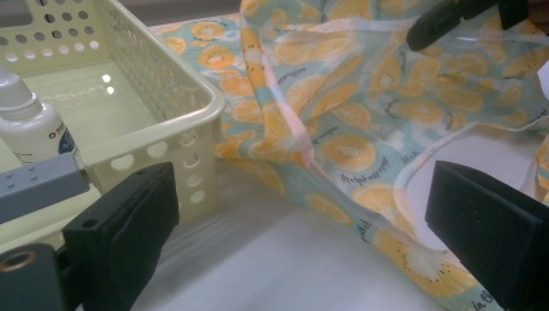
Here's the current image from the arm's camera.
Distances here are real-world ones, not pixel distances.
distance between pixel (33, 121) and pixel (420, 172) - 26.8 cm
distance between pixel (79, 210) and pixel (119, 189) - 14.6 cm
distance between pixel (404, 296) and pixel (235, 276) - 9.7 cm
